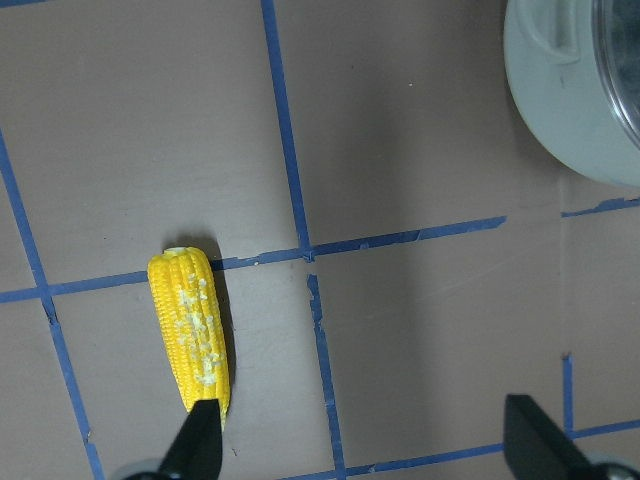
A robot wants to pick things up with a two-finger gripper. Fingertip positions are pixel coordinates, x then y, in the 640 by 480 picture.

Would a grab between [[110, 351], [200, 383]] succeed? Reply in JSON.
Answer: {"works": false, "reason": "finger_hits_object"}

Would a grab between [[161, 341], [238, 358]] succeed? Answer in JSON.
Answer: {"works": true}

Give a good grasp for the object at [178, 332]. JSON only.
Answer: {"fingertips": [[157, 331], [234, 318]]}

